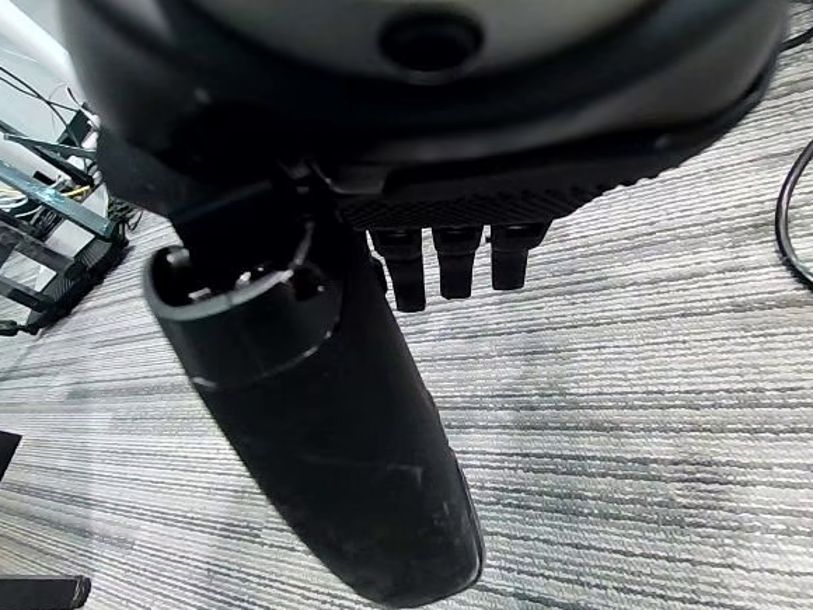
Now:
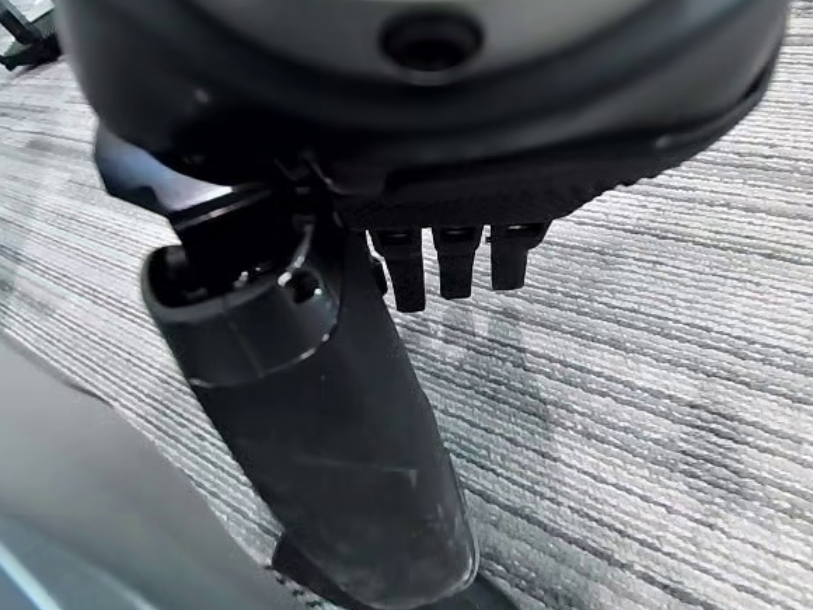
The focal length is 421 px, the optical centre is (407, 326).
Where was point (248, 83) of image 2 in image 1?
on the gripper
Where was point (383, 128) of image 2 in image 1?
on the gripper
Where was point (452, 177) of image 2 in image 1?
on the gripper
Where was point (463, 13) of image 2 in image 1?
on the gripper
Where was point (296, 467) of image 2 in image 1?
on the gripper
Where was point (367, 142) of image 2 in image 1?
on the gripper
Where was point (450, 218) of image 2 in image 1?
on the gripper
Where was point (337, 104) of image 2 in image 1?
on the gripper
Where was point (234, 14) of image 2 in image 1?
on the gripper
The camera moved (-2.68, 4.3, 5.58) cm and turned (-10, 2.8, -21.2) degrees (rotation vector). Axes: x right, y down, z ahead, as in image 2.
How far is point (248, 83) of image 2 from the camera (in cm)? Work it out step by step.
In image 1: it moves with the camera, so can't triangulate
Depth ≈ 4.5 cm
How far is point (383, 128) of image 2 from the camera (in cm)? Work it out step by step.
In image 1: it moves with the camera, so can't triangulate
Depth ≈ 4.8 cm
